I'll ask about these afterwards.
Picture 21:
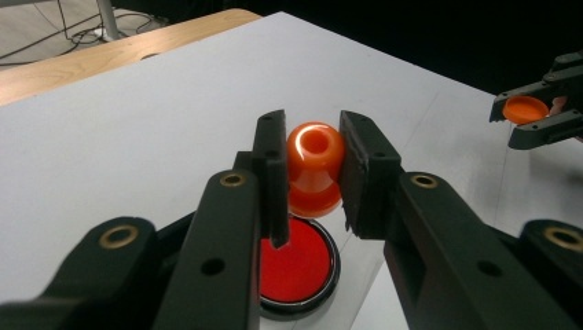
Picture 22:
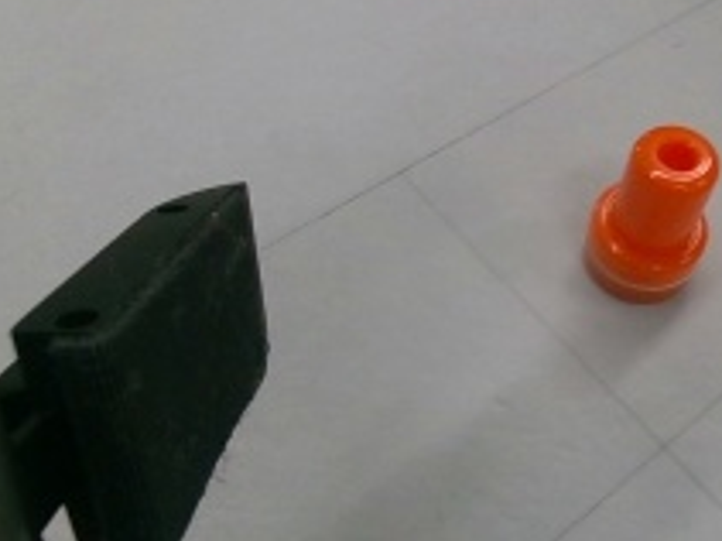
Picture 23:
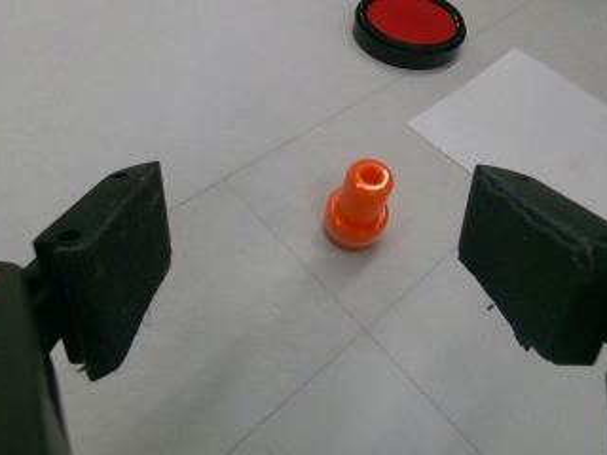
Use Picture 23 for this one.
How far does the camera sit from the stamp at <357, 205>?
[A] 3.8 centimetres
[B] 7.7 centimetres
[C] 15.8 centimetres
C
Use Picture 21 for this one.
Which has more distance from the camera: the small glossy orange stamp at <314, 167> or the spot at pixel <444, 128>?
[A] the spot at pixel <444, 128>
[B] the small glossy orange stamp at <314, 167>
A
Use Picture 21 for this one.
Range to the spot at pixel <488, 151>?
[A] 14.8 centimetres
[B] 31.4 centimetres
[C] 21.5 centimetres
B
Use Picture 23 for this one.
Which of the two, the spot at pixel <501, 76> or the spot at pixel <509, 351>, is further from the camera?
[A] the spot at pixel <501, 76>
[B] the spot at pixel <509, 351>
A
